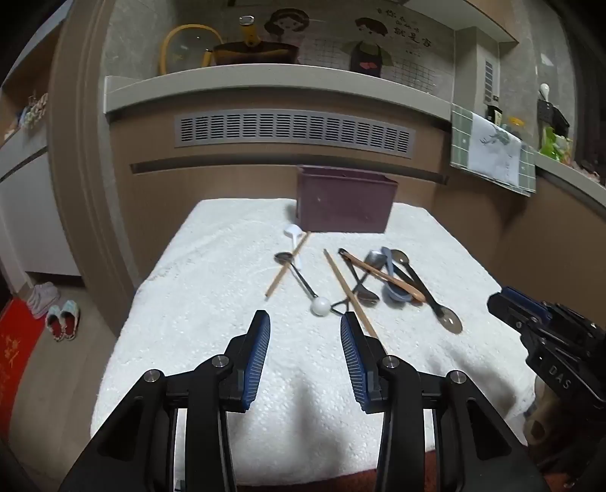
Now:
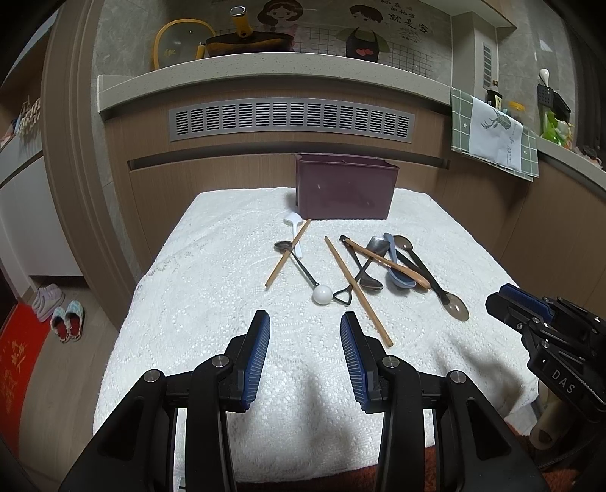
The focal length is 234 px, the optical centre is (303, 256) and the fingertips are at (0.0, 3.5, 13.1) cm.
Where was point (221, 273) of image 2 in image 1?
[221, 281]
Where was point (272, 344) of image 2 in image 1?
[271, 351]
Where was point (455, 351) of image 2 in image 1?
[448, 362]
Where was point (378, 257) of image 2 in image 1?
[375, 270]
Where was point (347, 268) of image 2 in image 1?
[345, 280]
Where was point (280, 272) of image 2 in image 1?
[279, 282]
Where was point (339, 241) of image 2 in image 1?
[337, 254]
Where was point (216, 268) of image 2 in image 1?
[217, 276]
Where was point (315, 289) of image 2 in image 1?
[313, 300]
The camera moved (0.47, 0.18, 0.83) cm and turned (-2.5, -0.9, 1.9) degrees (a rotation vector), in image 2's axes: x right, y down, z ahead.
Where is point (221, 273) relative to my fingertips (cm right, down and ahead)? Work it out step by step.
Same point in image 1: (221, 281)
Lens distortion: small
Corrected for the turn = (221, 281) rotated by (2.5, 0.9, -1.9) degrees = (226, 273)
Disparity in x = 226 - 221 = 5 px, too small to triangulate
Estimated depth: about 28.9 cm
Right of the camera: about -10.7 cm
Down from the camera: about 2.2 cm
From the fingertips = (right, down, depth) - fingertips = (-10.7, 2.2, 28.9) - (0.0, 3.5, 13.1) = (-10.7, -1.3, 15.8) cm
Between the fingers? no
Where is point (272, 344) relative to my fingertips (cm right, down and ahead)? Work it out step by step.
Same point in image 1: (271, 351)
Lens distortion: small
Corrected for the turn = (271, 351) rotated by (2.5, 0.9, -1.9) degrees = (278, 340)
Disparity in x = 278 - 272 = 6 px, too small to triangulate
Estimated depth: about 21.2 cm
Right of the camera: about -3.0 cm
Down from the camera: about 8.5 cm
From the fingertips = (right, down, depth) - fingertips = (-3.0, 8.5, 21.2) - (0.0, 3.5, 13.1) = (-3.0, 5.0, 8.1) cm
Between the fingers? no
